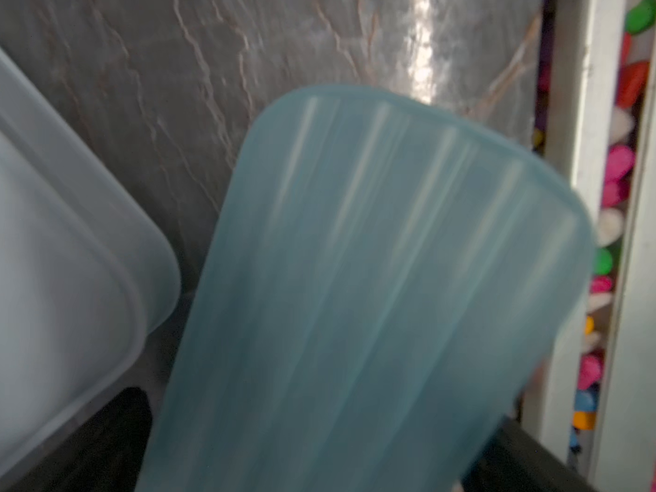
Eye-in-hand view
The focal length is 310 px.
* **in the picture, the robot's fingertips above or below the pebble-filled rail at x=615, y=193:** Below.
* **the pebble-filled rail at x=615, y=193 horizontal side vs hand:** Right.
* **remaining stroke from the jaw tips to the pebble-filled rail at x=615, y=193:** 2.0 cm.
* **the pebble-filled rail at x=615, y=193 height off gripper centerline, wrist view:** Up 5.6 cm.
